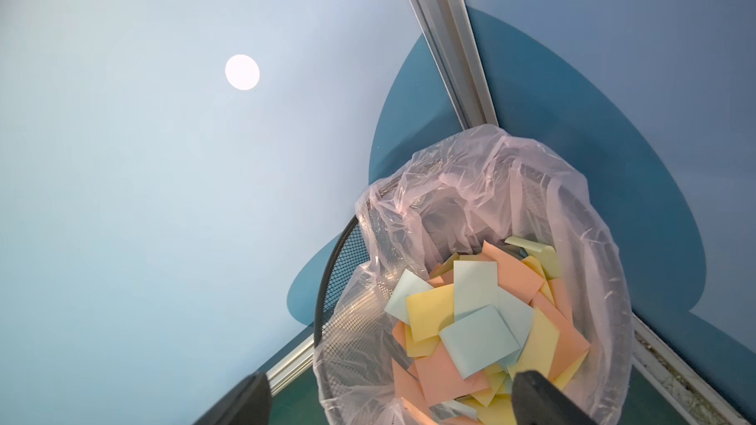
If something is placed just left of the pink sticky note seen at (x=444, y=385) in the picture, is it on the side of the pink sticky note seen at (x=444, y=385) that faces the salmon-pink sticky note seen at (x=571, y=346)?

no

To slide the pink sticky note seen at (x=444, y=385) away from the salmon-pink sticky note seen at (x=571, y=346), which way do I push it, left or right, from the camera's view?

left

